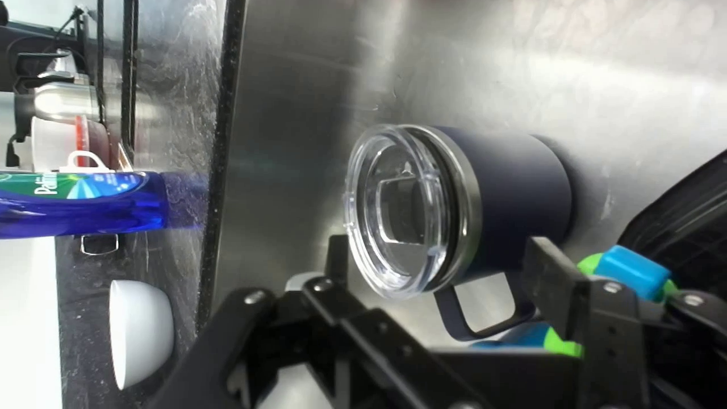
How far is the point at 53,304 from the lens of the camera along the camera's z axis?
620mm

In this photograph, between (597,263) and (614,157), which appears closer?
(597,263)

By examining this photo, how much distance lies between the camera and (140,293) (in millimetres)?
465

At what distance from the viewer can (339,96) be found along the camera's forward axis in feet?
1.24

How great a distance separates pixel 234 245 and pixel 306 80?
163 millimetres

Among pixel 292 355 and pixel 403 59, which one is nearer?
pixel 292 355

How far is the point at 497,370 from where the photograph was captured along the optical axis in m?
0.09

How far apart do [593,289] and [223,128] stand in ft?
0.96

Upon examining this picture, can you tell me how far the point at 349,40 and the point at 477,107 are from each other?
0.429 ft

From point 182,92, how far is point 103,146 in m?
0.63

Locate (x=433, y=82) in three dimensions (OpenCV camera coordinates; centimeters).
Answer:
(5.6, -9.9, 33.5)

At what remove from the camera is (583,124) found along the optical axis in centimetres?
24.6

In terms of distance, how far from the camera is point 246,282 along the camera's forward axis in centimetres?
41.2

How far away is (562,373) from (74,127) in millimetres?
1080

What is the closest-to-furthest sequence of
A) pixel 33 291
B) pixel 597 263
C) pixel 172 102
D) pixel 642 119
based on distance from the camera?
pixel 597 263 < pixel 642 119 < pixel 172 102 < pixel 33 291

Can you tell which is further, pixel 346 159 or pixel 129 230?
pixel 129 230

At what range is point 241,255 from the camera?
1.297ft

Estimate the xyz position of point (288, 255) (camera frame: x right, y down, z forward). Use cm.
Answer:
(-7.6, 5.0, 42.8)

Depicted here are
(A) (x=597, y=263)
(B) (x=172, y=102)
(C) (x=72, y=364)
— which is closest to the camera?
(A) (x=597, y=263)

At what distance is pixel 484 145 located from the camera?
21.5cm

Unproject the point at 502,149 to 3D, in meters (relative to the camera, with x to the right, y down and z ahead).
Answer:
(0.074, -0.030, 0.221)

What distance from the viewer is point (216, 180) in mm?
351
